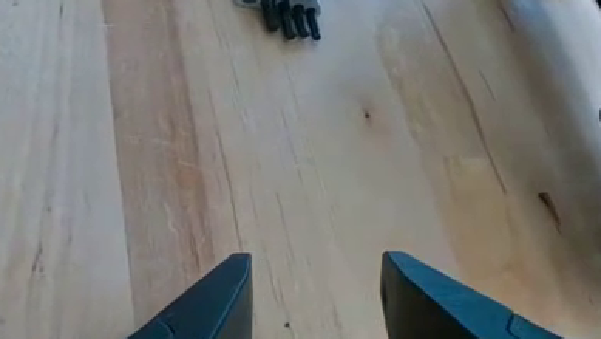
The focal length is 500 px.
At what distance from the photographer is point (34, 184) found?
0.502 feet

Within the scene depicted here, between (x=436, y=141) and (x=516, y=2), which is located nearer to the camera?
(x=436, y=141)

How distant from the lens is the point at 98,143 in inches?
6.64

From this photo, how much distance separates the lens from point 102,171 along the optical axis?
0.165 meters

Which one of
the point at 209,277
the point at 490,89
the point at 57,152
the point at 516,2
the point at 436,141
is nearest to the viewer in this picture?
the point at 209,277

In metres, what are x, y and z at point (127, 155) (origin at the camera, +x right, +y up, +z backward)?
(-0.060, 0.005, -0.171)

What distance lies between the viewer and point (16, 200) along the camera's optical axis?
14.8cm

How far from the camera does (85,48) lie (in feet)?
0.606

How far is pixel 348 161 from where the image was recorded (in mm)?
211

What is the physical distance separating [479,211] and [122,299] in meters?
0.159

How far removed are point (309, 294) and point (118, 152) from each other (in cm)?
8.3

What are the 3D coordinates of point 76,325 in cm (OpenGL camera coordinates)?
(-6.5, -4.5, -13.9)

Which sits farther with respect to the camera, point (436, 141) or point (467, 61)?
point (467, 61)

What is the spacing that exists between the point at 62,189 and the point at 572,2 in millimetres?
365

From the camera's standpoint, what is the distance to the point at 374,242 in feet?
0.648

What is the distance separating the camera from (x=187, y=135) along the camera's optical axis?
185 mm

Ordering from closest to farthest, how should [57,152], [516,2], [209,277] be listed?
[209,277] → [57,152] → [516,2]

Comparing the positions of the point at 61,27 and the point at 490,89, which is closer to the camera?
the point at 61,27

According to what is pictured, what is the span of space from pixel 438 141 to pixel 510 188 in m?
0.043

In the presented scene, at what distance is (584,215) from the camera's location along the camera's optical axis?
0.851 feet

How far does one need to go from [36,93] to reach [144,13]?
5.9cm

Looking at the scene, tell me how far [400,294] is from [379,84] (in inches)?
6.45

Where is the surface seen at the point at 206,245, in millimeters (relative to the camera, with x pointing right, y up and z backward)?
(-32, -26, -168)
